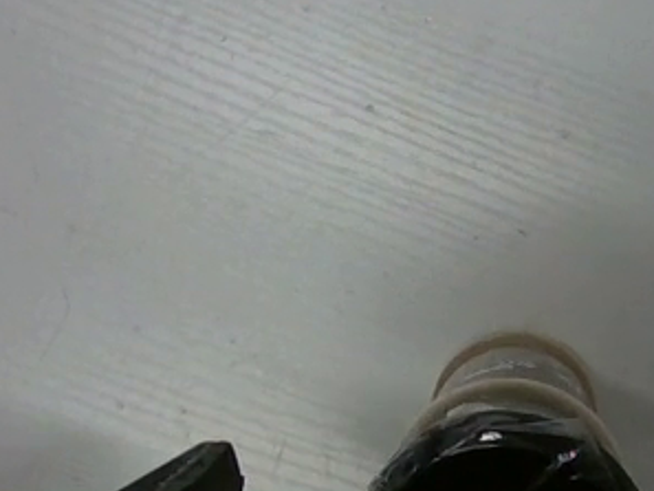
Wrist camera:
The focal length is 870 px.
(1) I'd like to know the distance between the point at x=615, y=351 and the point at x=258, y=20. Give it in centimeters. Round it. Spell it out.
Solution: Twelve centimetres.
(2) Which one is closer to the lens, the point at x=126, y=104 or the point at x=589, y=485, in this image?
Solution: The point at x=589, y=485.
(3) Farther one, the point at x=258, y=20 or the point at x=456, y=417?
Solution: The point at x=258, y=20.
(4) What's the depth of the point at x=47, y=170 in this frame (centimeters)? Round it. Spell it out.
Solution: Twenty-four centimetres.
